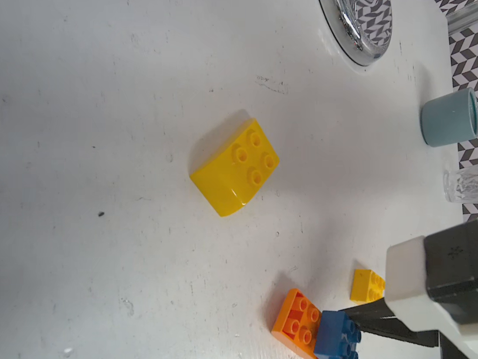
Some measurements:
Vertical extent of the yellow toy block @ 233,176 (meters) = 0.022
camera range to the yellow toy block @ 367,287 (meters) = 0.298
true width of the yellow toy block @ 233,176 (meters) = 0.034
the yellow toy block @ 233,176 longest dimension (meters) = 0.058
